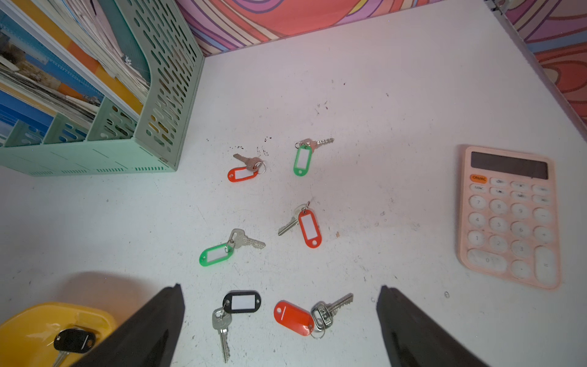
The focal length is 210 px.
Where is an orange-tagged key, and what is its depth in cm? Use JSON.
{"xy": [290, 315], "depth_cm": 24.7}
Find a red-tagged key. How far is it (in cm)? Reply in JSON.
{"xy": [310, 230], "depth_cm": 27.7}
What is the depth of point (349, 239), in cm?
26.6
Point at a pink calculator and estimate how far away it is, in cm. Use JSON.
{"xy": [508, 231], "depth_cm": 23.1}
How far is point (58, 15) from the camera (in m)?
0.209
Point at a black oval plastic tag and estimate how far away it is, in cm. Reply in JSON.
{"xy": [241, 301], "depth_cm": 26.0}
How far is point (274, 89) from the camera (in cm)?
38.2
